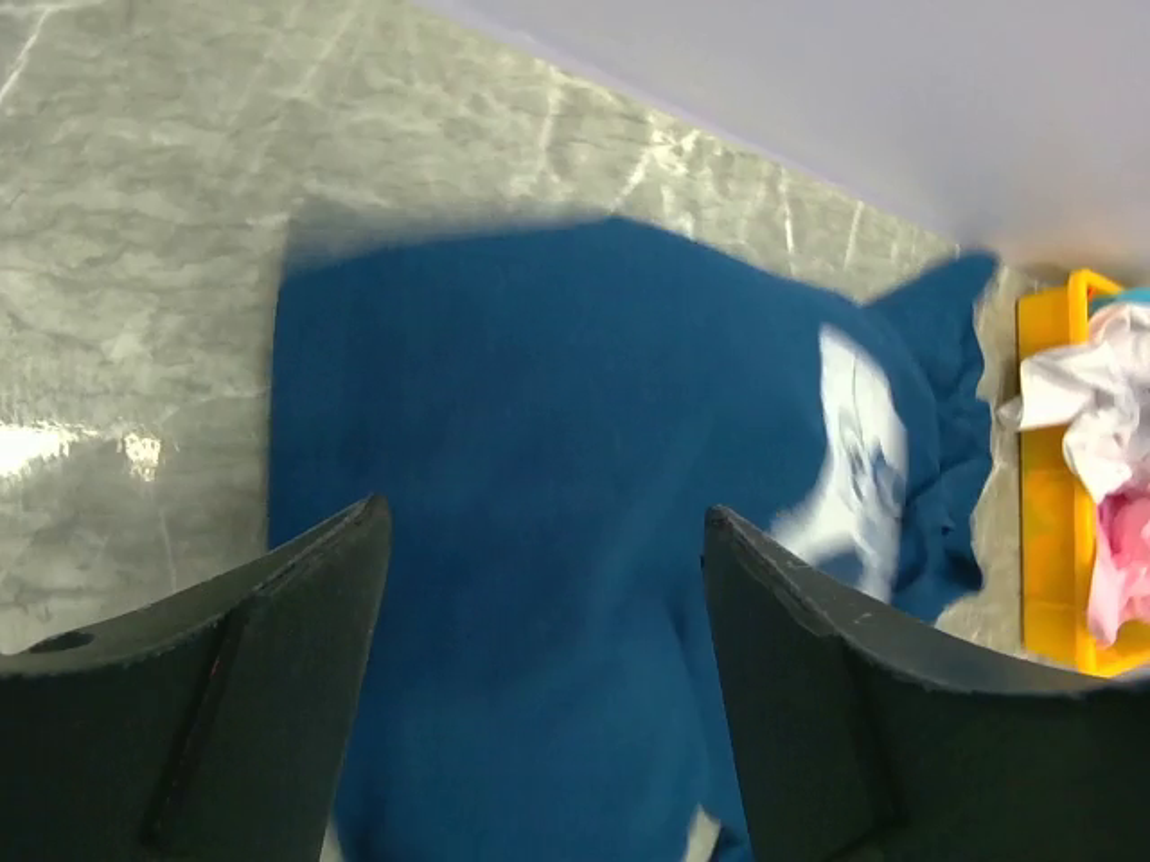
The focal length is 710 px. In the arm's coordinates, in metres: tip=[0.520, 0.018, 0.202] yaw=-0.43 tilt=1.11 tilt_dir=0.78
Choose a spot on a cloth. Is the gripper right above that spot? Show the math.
Cloth: pixel (548, 394)
Spot straight below the gripper: (320, 513)
Offset right in the picture ≈ 0.104 m
Offset up in the picture ≈ 0.060 m
Picture right, in the arm's axes = (cos(yaw), sin(yaw)) = (cos(-0.43), sin(-0.43)) = (0.909, -0.417)
Picture up, in the arm's axes = (-sin(yaw), cos(yaw)) = (0.417, 0.909)
Move = offset right * picture right + offset up * picture up = 0.104 * (0.909, -0.417) + 0.060 * (0.417, 0.909) = (0.120, 0.011) m
Target = tip + move = (0.520, 0.018) + (0.120, 0.011) = (0.640, 0.029) m
Distance to move = sqrt(0.120^2 + 0.011^2) = 0.121 m
Lined up (within 0.02 m)? 0.121 >= 0.02, so no
